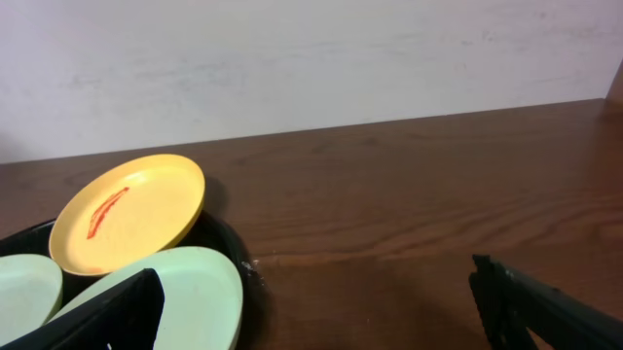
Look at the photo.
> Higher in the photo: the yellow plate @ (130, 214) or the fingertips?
the yellow plate @ (130, 214)
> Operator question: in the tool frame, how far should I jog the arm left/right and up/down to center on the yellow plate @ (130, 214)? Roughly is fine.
left 22 centimeters / down 14 centimeters
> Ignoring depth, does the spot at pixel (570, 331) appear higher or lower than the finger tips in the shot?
lower
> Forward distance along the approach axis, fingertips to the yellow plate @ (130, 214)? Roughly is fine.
26 centimeters
